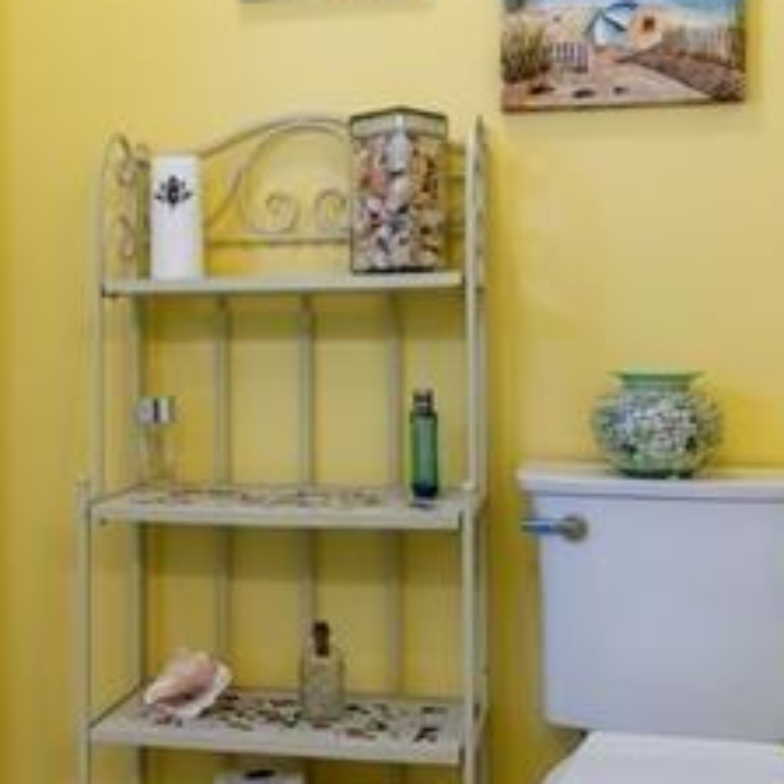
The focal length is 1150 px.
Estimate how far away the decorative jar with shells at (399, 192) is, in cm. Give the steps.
Edges: (398, 107), (399, 275)
True size ≈ 23.7 cm
Size in the image = √((399 - 398)² + (275 - 107)²) = 168 px
Depth = focal length × true size / size in the image = 1150 × 23.7 / 168 = 162.2 cm
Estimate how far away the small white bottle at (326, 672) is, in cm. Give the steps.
Edges: (324, 619), (323, 726)
True size ≈ 15.6 cm
Size in the image = √((324 - 323)² + (726 - 619)²) = 107 px
Depth = focal length × true size / size in the image = 1150 × 15.6 / 107 = 167.7 cm
